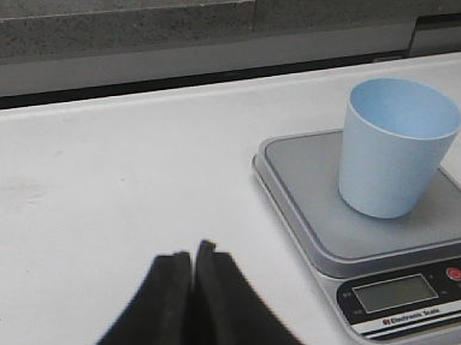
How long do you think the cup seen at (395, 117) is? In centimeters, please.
Best guess, 10.2 centimeters.
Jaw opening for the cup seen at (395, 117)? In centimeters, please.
Somewhere near 6.7 centimeters.
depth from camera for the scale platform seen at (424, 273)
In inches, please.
Looks like 16.4 inches.
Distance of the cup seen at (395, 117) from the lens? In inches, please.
Close to 17.4 inches.
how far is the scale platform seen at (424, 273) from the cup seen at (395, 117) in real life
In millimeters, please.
I'd say 115 millimeters.
